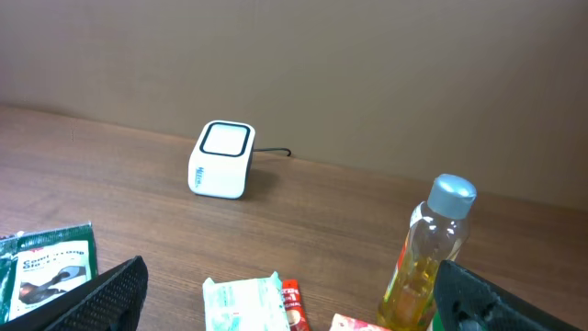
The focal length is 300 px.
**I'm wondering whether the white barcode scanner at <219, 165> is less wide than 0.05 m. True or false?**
False.

